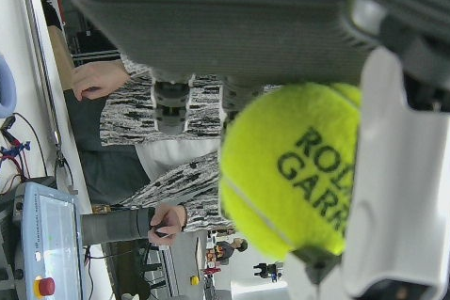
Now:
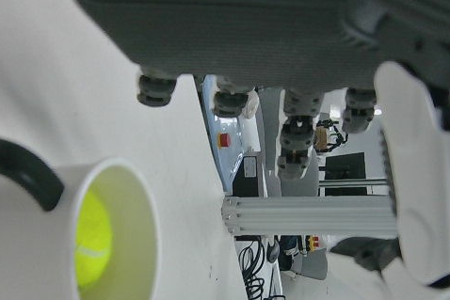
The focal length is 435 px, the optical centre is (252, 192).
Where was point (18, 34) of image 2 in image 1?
out of view
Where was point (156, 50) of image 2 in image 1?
on the gripper
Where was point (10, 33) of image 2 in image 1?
out of view
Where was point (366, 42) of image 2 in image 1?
on the gripper
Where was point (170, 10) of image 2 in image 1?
on the gripper
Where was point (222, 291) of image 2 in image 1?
out of view
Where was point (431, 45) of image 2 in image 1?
on the gripper
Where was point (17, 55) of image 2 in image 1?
out of view
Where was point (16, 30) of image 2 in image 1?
out of view
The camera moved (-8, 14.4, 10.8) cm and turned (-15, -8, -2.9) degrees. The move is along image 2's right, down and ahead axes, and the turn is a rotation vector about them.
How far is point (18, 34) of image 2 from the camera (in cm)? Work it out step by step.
In image 1: out of view, so can't triangulate
Depth by eye ≈ 29.9 cm
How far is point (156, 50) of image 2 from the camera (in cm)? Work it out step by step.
In image 1: it moves with the camera, so can't triangulate
Depth by eye ≈ 9.7 cm
